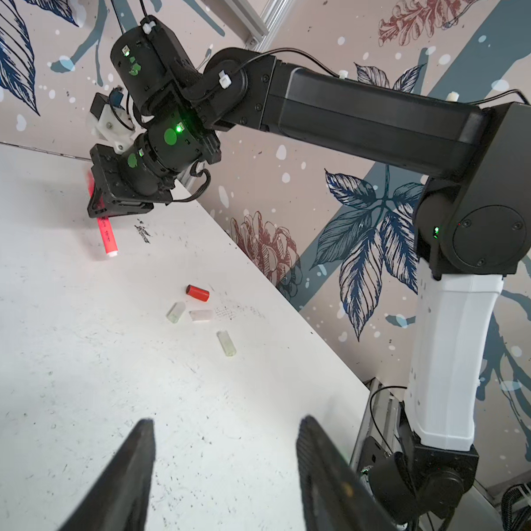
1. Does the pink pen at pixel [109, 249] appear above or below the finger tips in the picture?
The pink pen at pixel [109, 249] appears above the finger tips in the picture.
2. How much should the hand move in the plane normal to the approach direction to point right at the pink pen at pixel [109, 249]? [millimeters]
The in-plane displacement from the gripper axis to the pink pen at pixel [109, 249] amounts to 168 millimeters left and 103 millimeters down.
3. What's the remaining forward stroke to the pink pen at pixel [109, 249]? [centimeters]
The pink pen at pixel [109, 249] is 35.1 centimeters ahead.
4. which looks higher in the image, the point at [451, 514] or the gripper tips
In the image, the gripper tips appear higher than the point at [451, 514].
